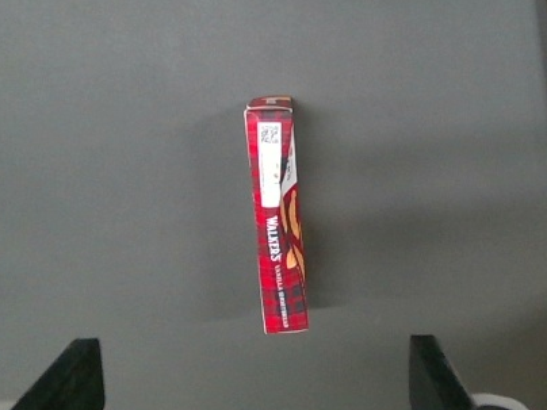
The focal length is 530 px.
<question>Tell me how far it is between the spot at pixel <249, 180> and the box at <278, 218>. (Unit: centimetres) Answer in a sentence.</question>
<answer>As the crow flies, the spot at pixel <249, 180> to the box at <278, 218> is 11.5 cm.</answer>
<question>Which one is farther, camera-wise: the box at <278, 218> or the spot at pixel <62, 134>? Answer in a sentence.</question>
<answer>In this photo, of the box at <278, 218> and the spot at pixel <62, 134>, the more distant one is the spot at pixel <62, 134>.</answer>
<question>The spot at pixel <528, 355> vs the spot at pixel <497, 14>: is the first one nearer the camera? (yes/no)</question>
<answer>no</answer>
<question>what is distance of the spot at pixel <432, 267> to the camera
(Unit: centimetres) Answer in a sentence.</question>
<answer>The distance from the camera to the spot at pixel <432, 267> comes out to 58.1 cm.</answer>
